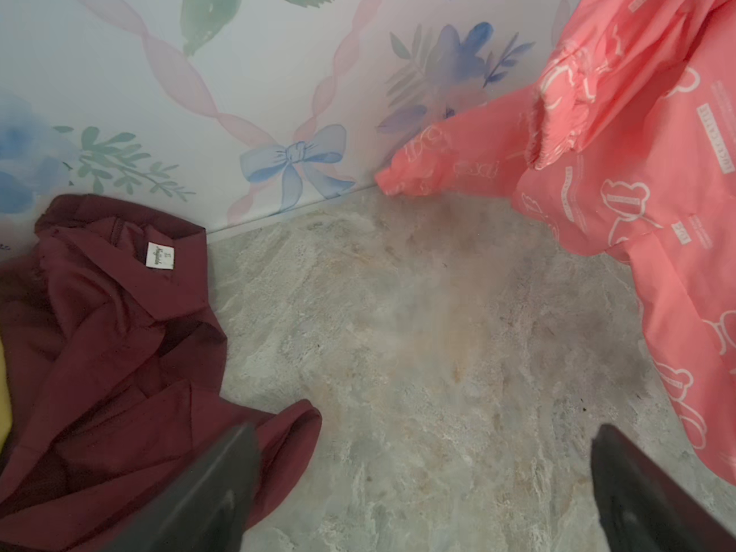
<question>How far is the plain maroon shirt near 111,349 from where the fingertips are?
A) 35 centimeters
B) 62 centimeters</question>
<answer>A</answer>
<question>Is the white neck label near 159,255 to your left, gripper-wise?
A) Yes
B) No</question>
<answer>A</answer>
<question>Going 16 centimeters along the direction the fingers point: short of the white neck label near 159,255 still?
A) No
B) Yes</question>
<answer>B</answer>
